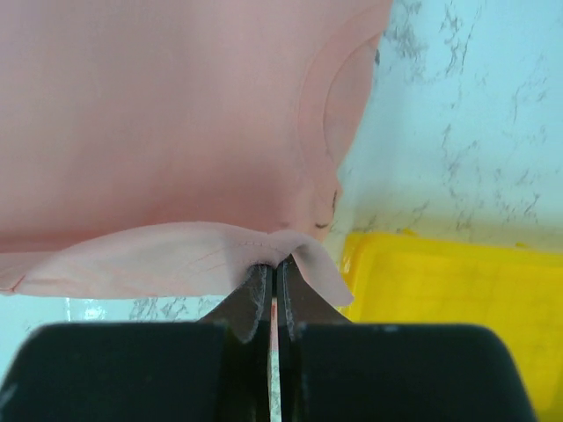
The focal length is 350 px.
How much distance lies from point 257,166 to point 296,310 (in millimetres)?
202

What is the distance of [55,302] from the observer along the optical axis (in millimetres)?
268

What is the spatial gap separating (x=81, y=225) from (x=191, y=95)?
12.9cm

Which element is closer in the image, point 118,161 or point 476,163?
point 118,161

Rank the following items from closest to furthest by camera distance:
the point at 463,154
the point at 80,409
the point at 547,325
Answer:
the point at 80,409 → the point at 463,154 → the point at 547,325

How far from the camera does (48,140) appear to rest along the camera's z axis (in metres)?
0.242

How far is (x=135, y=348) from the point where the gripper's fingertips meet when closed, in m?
0.118

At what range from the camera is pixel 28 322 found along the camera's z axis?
0.875 feet

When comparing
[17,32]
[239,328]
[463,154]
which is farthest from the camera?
[463,154]

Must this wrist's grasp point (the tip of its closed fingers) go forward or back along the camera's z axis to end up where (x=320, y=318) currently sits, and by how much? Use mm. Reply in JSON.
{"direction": "back", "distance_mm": 71}

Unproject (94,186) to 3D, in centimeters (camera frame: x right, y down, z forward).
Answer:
(-13.8, -1.9, 25.5)

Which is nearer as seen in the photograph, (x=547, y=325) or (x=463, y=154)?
(x=463, y=154)

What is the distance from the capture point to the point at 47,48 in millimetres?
230

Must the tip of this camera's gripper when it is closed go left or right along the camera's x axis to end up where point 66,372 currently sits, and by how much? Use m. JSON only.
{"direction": "left", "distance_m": 0.018}

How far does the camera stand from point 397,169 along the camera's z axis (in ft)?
0.984

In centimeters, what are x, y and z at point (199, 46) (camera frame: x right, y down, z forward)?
(-5.9, -12.0, 24.8)

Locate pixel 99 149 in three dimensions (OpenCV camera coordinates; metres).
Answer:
(-0.132, -0.045, 0.250)

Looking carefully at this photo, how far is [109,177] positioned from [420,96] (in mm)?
259

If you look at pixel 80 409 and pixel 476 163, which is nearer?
pixel 80 409

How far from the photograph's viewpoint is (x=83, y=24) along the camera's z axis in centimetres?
23.1

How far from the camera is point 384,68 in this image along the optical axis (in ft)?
0.914

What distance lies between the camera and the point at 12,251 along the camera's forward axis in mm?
252

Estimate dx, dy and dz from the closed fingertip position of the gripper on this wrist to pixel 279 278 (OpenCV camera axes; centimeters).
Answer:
(0.2, 0.1, -3.8)

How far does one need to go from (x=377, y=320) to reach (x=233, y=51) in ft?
0.879

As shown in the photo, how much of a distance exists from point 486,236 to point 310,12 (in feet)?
0.858

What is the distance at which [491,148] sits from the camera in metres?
0.314

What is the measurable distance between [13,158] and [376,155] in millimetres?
275
